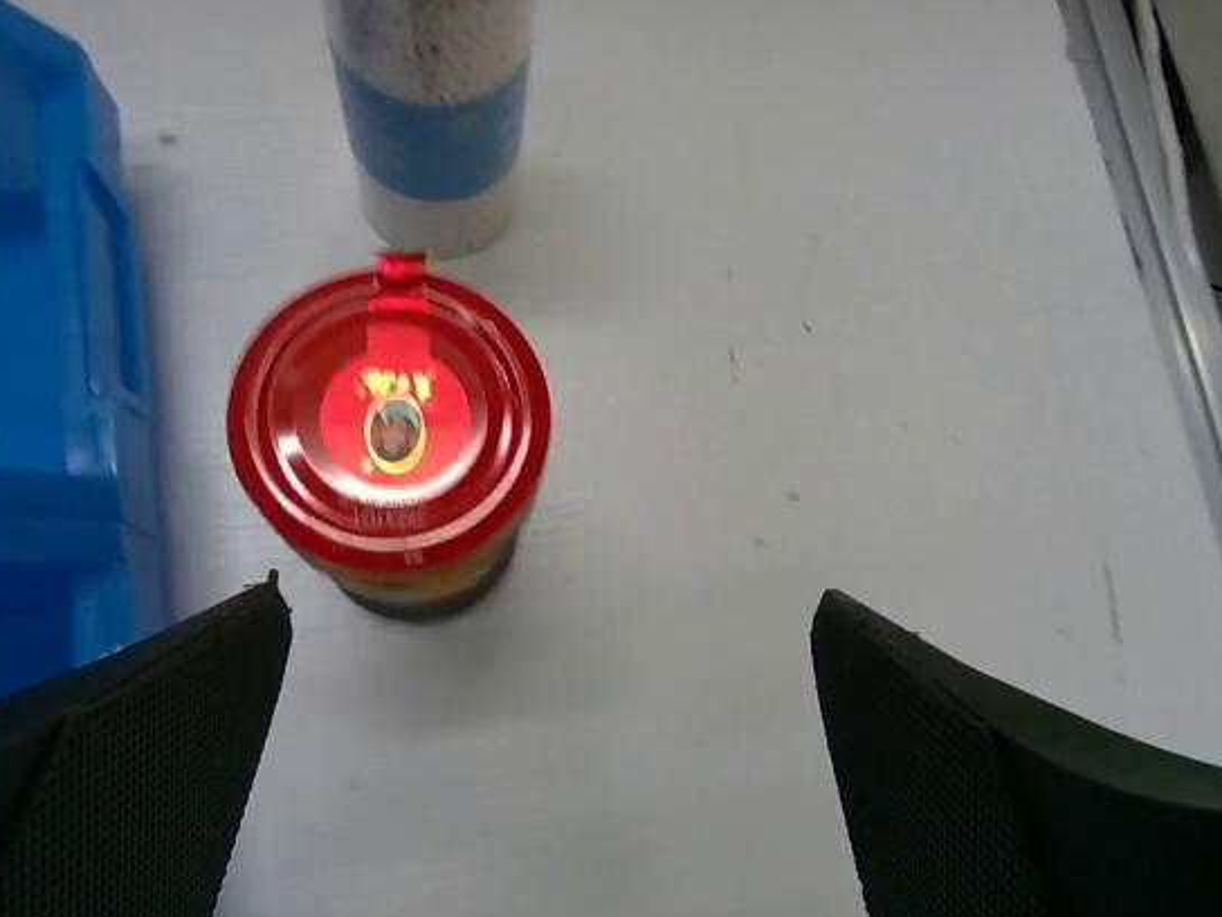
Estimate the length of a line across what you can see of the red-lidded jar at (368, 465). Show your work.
True size ≈ 6.4 cm
Edges: (290, 544), (511, 323)
Size in pixels = √((511 − 290)² + (544 − 323)²) = 313 px
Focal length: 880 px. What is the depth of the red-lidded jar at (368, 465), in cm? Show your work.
Depth = focal length × true size / size in pixels = 880 × 6.4 / 313 = 18.0 cm
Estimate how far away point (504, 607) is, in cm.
30.8
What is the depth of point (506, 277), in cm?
33.3
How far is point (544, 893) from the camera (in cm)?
29.0
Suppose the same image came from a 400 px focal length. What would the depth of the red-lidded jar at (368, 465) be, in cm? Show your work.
Depth = focal length × true size / size in pixels = 400 × 6.4 / 313 = 8.2 cm
